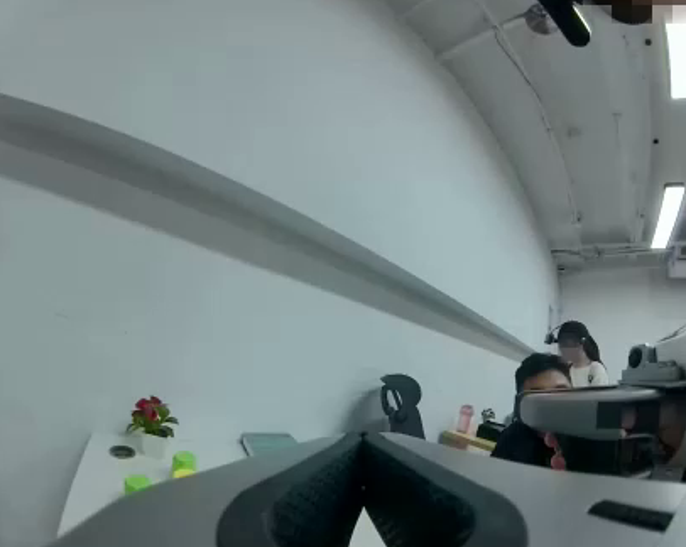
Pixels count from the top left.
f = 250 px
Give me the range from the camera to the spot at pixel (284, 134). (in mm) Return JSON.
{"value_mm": 714}
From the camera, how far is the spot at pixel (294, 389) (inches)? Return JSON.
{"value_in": 32}
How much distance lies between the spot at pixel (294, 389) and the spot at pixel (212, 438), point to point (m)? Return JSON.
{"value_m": 0.31}
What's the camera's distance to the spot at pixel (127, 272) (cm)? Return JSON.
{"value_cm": 57}
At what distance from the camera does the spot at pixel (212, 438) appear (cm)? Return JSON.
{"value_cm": 63}
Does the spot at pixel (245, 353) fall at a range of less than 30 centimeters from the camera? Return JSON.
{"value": false}
